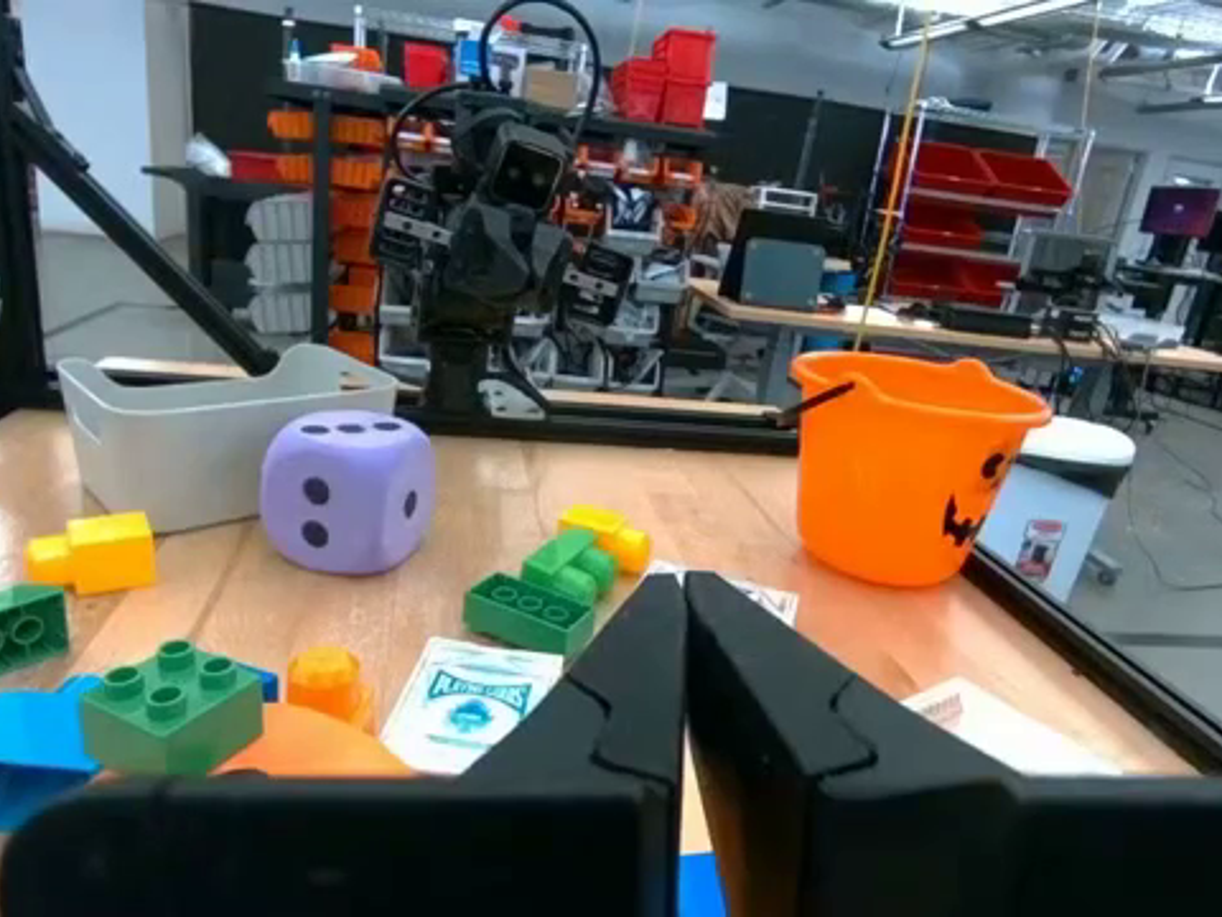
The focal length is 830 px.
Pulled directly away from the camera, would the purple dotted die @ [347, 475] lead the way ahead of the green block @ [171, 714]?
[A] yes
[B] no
A
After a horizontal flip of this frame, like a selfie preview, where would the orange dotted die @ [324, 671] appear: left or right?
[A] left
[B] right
B
